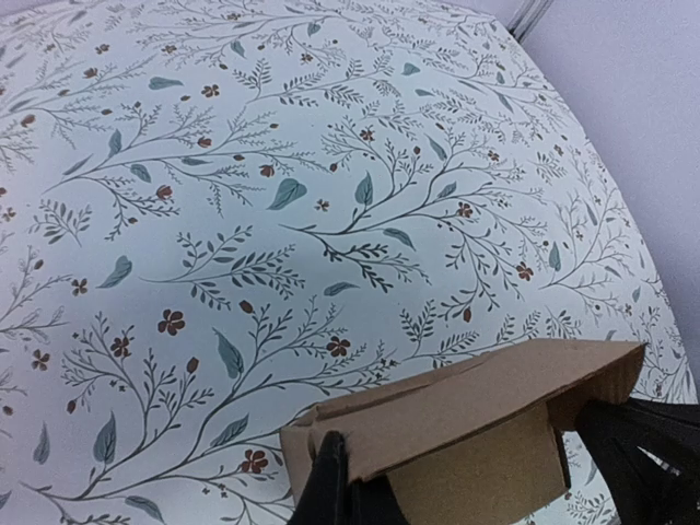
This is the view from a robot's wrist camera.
The point at (295,209) is how far from the camera? In centimeters, please. Reply in plain English.
Estimated at 26.3 cm.
How far is the point at (264,360) from the point at (295,209)? In centimeters, please. Reply in plain English.
Estimated: 10.8 cm.
Which is nearer in depth, the point at (264,360) or the point at (358,49)? Reply in plain English.
The closer one is the point at (264,360).
Report the point-to-point distance between the point at (435,430) and the point at (268,54). In centimeters, please. Reply in plain English.
36.0 cm or so.
I need to know which of the point at (435,430) and the point at (268,54) is farther from the camera. Reply in plain English.
That's the point at (268,54).
